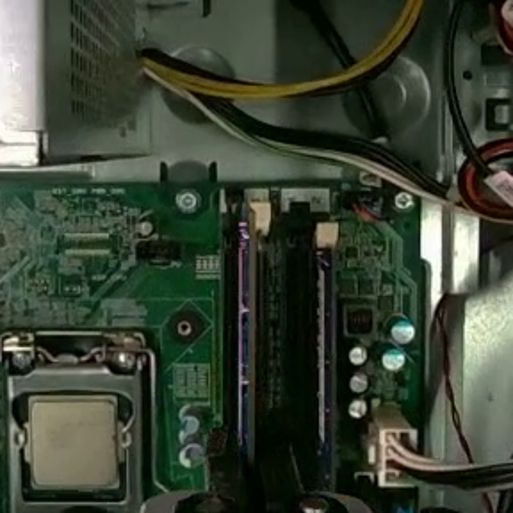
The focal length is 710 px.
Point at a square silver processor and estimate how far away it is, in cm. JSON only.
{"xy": [73, 430], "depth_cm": 23.6}
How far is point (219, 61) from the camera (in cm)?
24.7
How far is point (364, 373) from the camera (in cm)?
23.1
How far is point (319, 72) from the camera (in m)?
0.246
